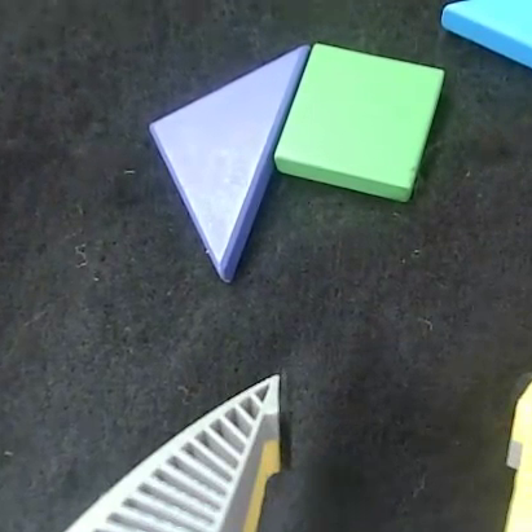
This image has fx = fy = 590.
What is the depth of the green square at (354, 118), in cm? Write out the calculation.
Actual span ≈ 3.6 cm
Endpoints: (292, 103), (427, 137)
Span in pixels = sqrt((427 - 292)^2 + (137 - 103)^2) = 139 px
Depth = focal length * actual span / span in pixels = 590 * 3.6 / 139 = 15.3 cm
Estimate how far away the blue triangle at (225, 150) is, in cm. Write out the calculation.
Actual span ≈ 3.6 cm
Endpoints: (150, 128), (272, 165)
Span in pixels = sqrt((272 - 150)^2 + (165 - 128)^2) = 127 px
Depth = focal length * actual span / span in pixels = 590 * 3.6 / 127 = 16.7 cm
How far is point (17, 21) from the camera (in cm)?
17.5
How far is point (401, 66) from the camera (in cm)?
15.6
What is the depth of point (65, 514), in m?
0.151
